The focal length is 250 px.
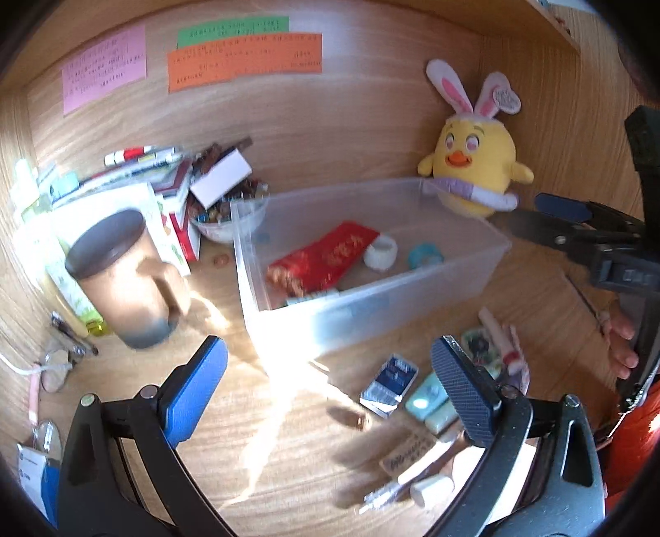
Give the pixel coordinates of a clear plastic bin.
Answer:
(288,305)

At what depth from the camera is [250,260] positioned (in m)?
0.272

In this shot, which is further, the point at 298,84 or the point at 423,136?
the point at 423,136

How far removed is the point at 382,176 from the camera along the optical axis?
0.429 metres

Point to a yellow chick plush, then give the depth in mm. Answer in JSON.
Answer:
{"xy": [474, 165], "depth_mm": 312}

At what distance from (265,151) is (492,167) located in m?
0.336

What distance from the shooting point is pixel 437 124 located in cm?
39.0

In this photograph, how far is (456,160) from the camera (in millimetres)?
334

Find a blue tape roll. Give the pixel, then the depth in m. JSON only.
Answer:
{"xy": [425, 256], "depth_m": 0.261}

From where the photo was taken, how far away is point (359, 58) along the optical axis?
277 millimetres

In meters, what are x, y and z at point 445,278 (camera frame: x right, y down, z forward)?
(0.097, 0.009, 0.200)

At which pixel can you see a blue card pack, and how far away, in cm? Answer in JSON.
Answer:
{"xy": [390, 381], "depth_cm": 18.5}

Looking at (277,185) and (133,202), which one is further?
(277,185)

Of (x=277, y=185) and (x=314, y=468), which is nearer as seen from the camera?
(x=314, y=468)

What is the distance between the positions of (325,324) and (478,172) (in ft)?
1.038

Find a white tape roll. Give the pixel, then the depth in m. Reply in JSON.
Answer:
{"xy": [382, 251], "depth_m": 0.274}

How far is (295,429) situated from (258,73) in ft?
1.294

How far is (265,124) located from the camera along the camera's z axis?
12.08 inches

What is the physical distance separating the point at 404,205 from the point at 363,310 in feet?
0.693

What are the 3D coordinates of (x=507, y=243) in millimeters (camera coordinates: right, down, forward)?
(183, -25, 216)

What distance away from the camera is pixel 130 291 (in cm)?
15.7

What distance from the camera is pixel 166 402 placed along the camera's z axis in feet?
0.192

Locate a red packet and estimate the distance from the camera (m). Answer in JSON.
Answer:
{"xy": [326, 256], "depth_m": 0.268}
